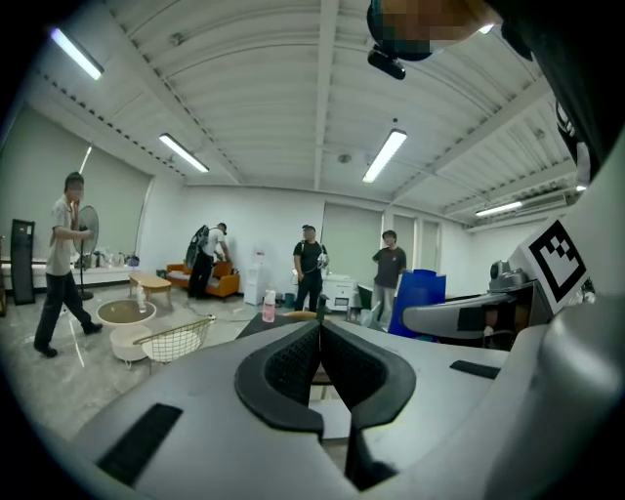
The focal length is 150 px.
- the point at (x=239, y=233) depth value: 10.2 feet
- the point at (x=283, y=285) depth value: 10.0 feet
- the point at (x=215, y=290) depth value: 7.9 feet
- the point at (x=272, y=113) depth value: 4.5 feet
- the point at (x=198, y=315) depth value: 5.6 feet
